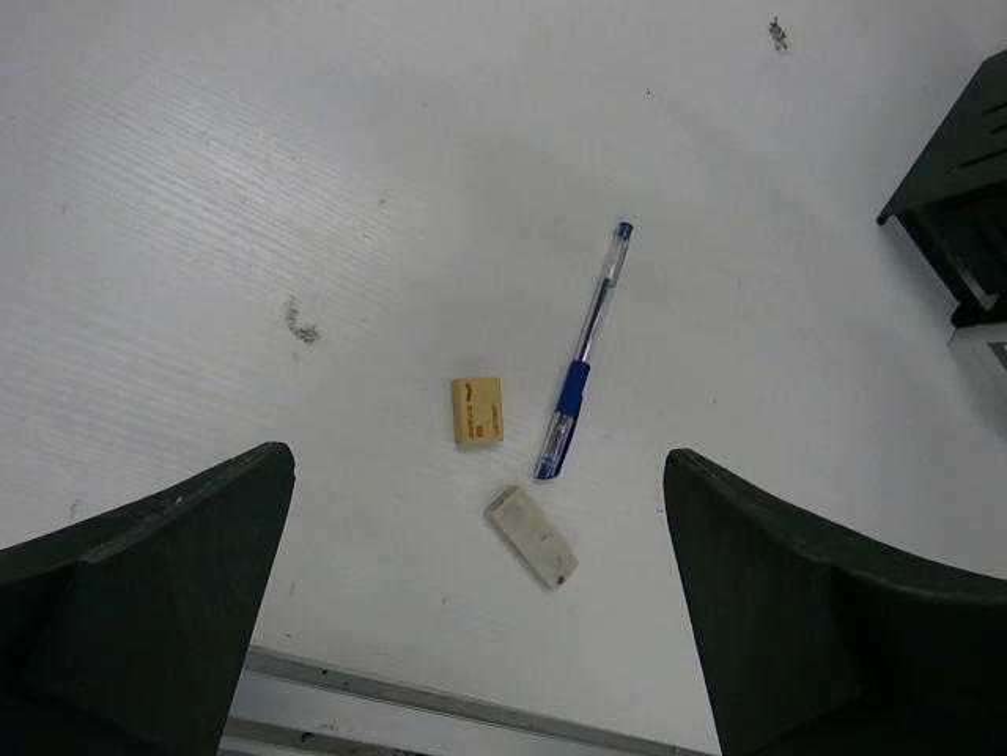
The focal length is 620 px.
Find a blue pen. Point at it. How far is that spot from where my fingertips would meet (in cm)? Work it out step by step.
Where the fingertips would meet: pixel (474, 457), depth ≈ 14.9 cm
Blue pen: pixel (568, 408), depth ≈ 31.8 cm
Ahead = object depth - fingertip depth = 31.8 - 14.9 = 16.9 cm
Right of the fingertips ≈ 4.2 cm
Down from the fingertips ≈ -0.6 cm
Straight-line distance = sqrt(ahead^2 + right^2 + down^2) = sqrt(16.9^2 + 4.2^2 + (-0.6)^2) = 17.4 cm
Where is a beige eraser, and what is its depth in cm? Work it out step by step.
Location: (477, 400)
Edge pixels: (475, 378), (479, 443)
Span in pixels = sqrt((479 - 475)^2 + (443 - 378)^2) = 65 px
True span ≈ 3.1 cm
Depth = focal length * true span / span in pixels = 620 * 3.1 / 65 = 29.6 cm
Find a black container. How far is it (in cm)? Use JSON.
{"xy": [949, 203], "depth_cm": 38.6}
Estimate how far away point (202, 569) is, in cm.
10.6
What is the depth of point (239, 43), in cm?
27.3
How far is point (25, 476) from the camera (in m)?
0.24
